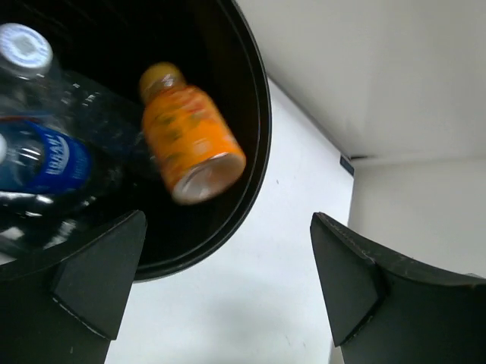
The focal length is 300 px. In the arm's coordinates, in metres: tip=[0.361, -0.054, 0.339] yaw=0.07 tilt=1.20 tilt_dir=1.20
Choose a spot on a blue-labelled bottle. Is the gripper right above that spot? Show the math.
Blue-labelled bottle: pixel (31, 77)
Spot straight below the gripper: (44, 218)
Offset right in the picture ~ -0.062 m
Offset up in the picture ~ 0.098 m
Picture right, in the arm's axes = (cos(yaw), sin(yaw)) = (cos(0.07), sin(0.07)) = (0.998, 0.070)
Picture up, in the arm's axes = (-sin(yaw), cos(yaw)) = (-0.070, 0.998)
Move = offset right * picture right + offset up * picture up = -0.062 * (0.998, 0.070) + 0.098 * (-0.070, 0.998) = (-0.069, 0.093) m
Target = tip + move = (0.361, -0.054) + (-0.069, 0.093) = (0.292, 0.039) m
Distance to move = sqrt((-0.069)**2 + 0.093**2) = 0.116 m
Lined up (within 0.02 m)? 0.116 >= 0.02, so no
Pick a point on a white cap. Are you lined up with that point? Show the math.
White cap: pixel (26, 52)
Spot straight below the gripper: (44, 218)
Offset right in the picture ~ -0.069 m
Offset up in the picture ~ 0.108 m
Picture right, in the arm's axes = (cos(yaw), sin(yaw)) = (cos(0.07), sin(0.07)) = (0.998, 0.070)
Picture up, in the arm's axes = (-sin(yaw), cos(yaw)) = (-0.070, 0.998)
Move = offset right * picture right + offset up * picture up = -0.069 * (0.998, 0.070) + 0.108 * (-0.070, 0.998) = (-0.076, 0.103) m
Target = tip + move = (0.361, -0.054) + (-0.076, 0.103) = (0.285, 0.049) m
Distance to move = sqrt((-0.076)**2 + 0.103**2) = 0.128 m
Lined up (within 0.02 m)? 0.128 >= 0.02, so no
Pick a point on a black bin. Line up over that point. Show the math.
Black bin: pixel (105, 39)
Spot straight below the gripper: (44, 218)
Offset right in the picture ~ -0.001 m
Offset up in the picture ~ 0.169 m
Picture right, in the arm's axes = (cos(yaw), sin(yaw)) = (cos(0.07), sin(0.07)) = (0.998, 0.070)
Picture up, in the arm's axes = (-sin(yaw), cos(yaw)) = (-0.070, 0.998)
Move = offset right * picture right + offset up * picture up = -0.001 * (0.998, 0.070) + 0.169 * (-0.070, 0.998) = (-0.013, 0.169) m
Target = tip + move = (0.361, -0.054) + (-0.013, 0.169) = (0.348, 0.115) m
Distance to move = sqrt((-0.013)**2 + 0.169**2) = 0.169 m
Lined up before the move (within 0.02 m)? 0.169 >= 0.02, so no
